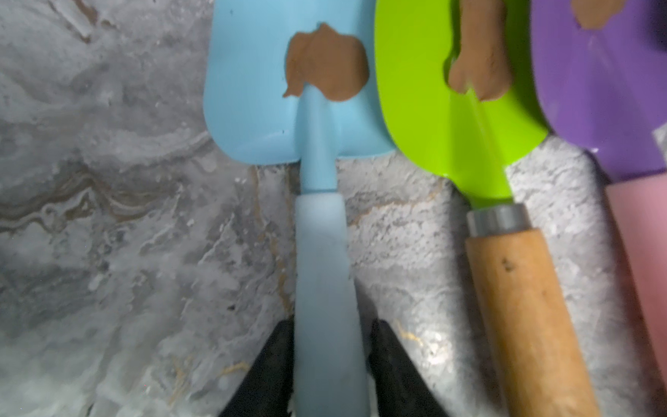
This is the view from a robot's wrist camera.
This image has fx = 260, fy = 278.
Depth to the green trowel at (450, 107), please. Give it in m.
~0.086 m
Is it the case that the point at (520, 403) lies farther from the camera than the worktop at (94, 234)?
No
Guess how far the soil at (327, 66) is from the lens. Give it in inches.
~3.6 in
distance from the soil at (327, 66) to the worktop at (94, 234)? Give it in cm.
~11.0 cm
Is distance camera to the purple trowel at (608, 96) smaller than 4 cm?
No
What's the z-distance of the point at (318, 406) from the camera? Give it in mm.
~73 mm
